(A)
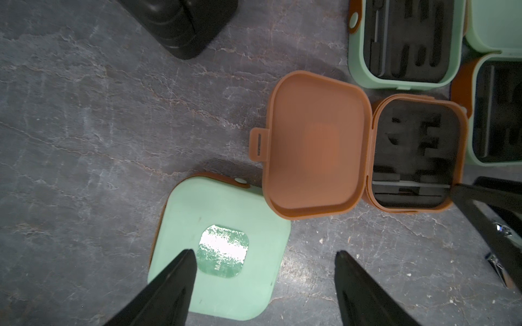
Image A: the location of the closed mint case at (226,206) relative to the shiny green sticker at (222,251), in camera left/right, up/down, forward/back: 0.4 centimeters to the right, 3.6 centimeters up and 0.3 centimeters back
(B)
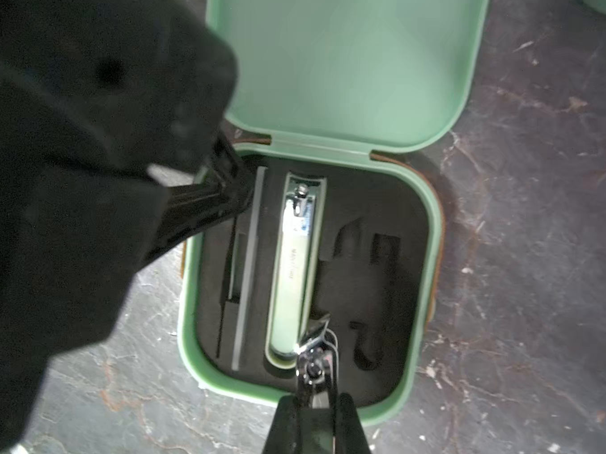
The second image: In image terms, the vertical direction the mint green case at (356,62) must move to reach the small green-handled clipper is down.
